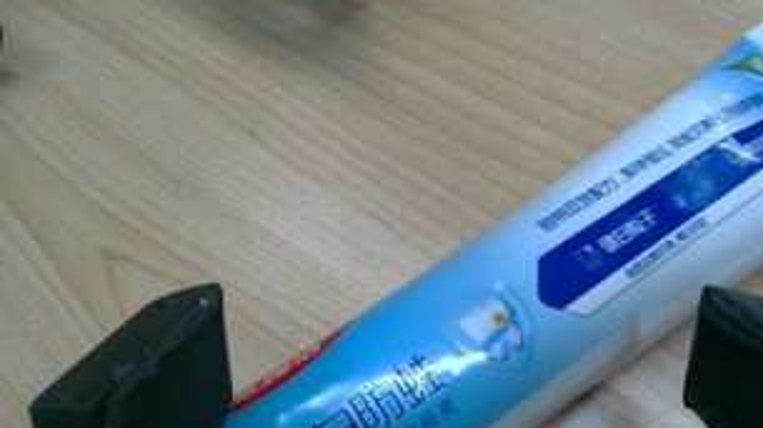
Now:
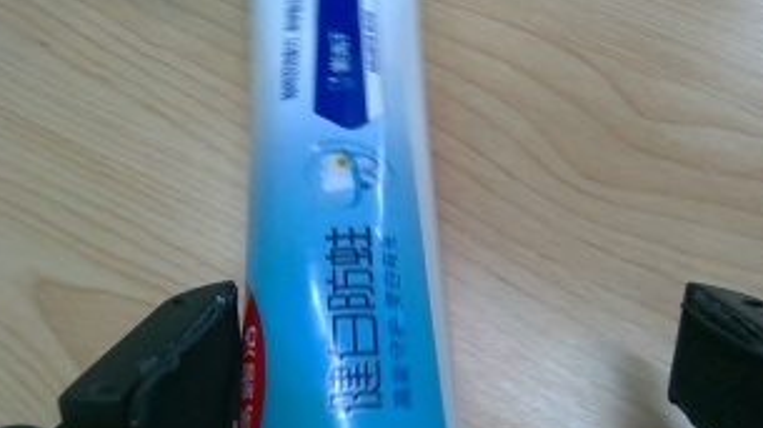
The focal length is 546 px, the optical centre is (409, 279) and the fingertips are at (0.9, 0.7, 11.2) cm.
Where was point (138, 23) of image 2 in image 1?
[350, 118]
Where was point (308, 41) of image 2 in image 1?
[609, 205]
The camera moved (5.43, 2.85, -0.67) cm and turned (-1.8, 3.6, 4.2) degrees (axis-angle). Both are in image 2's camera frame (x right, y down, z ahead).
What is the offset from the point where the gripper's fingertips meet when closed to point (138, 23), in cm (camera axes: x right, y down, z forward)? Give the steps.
Match in image 1: (350, 118)
Lens distortion: small
Without the rotation = (350, 118) rotated by (1.8, -3.6, -4.2) degrees = (302, 104)
Shift in x = 302 - 138 = 164 px
Pixels from centre = 302 - 409 = -107 px
Depth = (focal length * move right - pixels from centre * move ahead) / shift = (546 * 5.43 - (-107) * (-0.67)) / 164 = (2964.78 - 71.69) / 164 = 2893.09 / 164 = 17.6 cm
Right of the camera = (x - centre x) * depth / focal length = (138 - 409) * 17.6 / 546 = -8.7 cm
Down from the camera = (y - centre y) * depth / focal length = (23 - 279) * 17.6 / 546 = -8.3 cm
Offset = (right, down, depth) - fingertips = (-8.7, -8.3, 17.6) - (0.9, 0.7, 11.2) = (-9.6, -9.0, 6.4) cm
Between the fingers? no
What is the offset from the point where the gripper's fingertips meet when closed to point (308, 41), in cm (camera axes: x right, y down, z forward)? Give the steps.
Match in image 1: (609, 205)
Lens distortion: small
Without the rotation = (609, 205) rotated by (1.8, -3.6, -4.2) degrees = (565, 176)
Shift in x = 565 - 308 = 257 px
Pixels from centre = 565 - 409 = 156 px
Depth = (focal length * move right - pixels from centre * move ahead) / shift = (546 * 5.43 - 156 * (-0.67)) / 257 = (2964.78 - (-104.52)) / 257 = 3069.3 / 257 = 11.9 cm
Right of the camera = (x - centre x) * depth / focal length = (308 - 409) * 11.9 / 546 = -2.2 cm
Down from the camera = (y - centre y) * depth / focal length = (41 - 279) * 11.9 / 546 = -5.2 cm
Offset = (right, down, depth) - fingertips = (-2.2, -5.2, 11.9) - (0.9, 0.7, 11.2) = (-3.1, -5.9, 0.7) cm
Between the fingers? no
